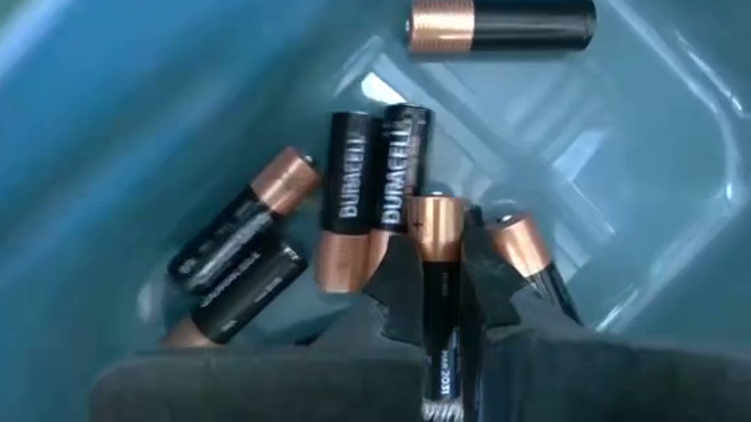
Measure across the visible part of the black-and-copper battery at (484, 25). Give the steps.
Actual size ≈ 5.1 cm
Endpoints: (406, 25), (594, 25)
Apparent size = 594 - 406 = 188 px
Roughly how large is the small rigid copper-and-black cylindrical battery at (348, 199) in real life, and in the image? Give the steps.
Actual size ≈ 4.9 cm
Endpoints: (339, 292), (357, 111)
Apparent size = sqrt((357 - 339)^2 + (292 - 111)^2) = 182 px
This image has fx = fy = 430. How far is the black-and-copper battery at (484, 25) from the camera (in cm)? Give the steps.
Depth = focal length * actual size / apparent size = 430 * 5.1 / 188 = 11.7 cm
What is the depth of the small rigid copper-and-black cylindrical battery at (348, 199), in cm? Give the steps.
Depth = focal length * actual size / apparent size = 430 * 4.9 / 182 = 11.6 cm
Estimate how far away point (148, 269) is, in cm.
12.2
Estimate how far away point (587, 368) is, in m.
0.038
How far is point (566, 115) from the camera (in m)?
0.128
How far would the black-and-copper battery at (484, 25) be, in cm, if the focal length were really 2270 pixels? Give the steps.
Depth = focal length * actual size / apparent size = 2270 * 5.1 / 188 = 61.6 cm
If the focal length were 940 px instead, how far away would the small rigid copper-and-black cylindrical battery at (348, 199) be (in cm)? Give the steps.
Depth = focal length * actual size / apparent size = 940 * 4.9 / 182 = 25.3 cm
